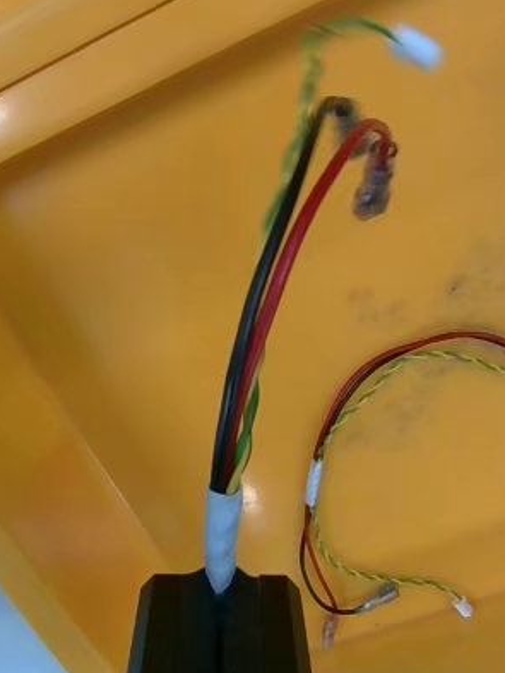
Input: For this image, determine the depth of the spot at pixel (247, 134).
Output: About 0.223 metres.
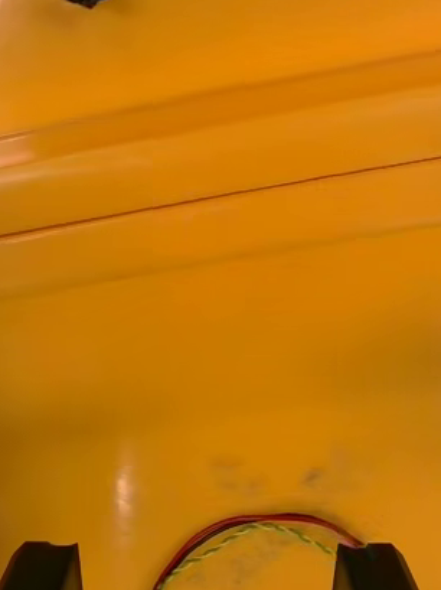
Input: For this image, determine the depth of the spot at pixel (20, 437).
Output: About 0.226 metres.
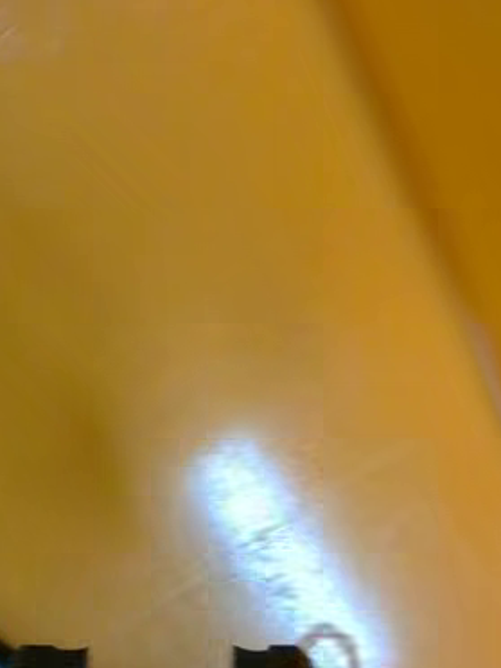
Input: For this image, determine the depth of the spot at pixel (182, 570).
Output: About 0.141 metres.
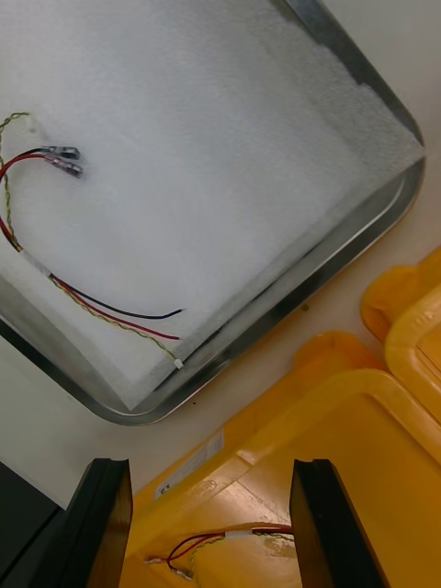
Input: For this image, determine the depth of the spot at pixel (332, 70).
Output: About 0.195 metres.
